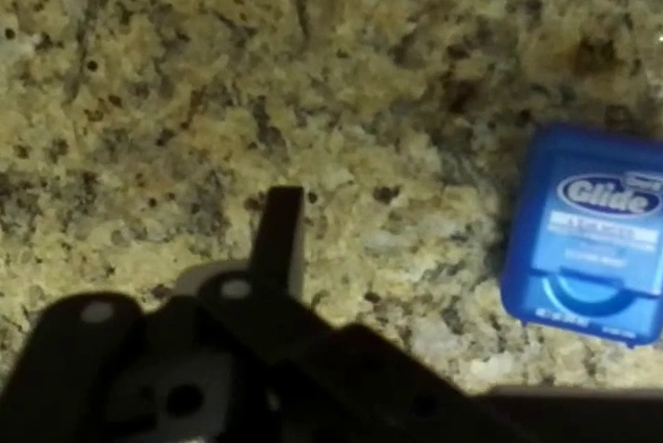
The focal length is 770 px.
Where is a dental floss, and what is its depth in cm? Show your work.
Pixel: (604, 238)
Edge pixels: (577, 332), (620, 136)
Size in the image = sqrt((620 - 577)**2 + (332 - 136)**2) = 201 px
Physical size ~ 4.9 cm
Depth = focal length * physical size / size in the image = 770 * 4.9 / 201 = 18.8 cm
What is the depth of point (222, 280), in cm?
11.5
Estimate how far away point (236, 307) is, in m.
0.11
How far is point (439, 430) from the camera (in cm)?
8.0
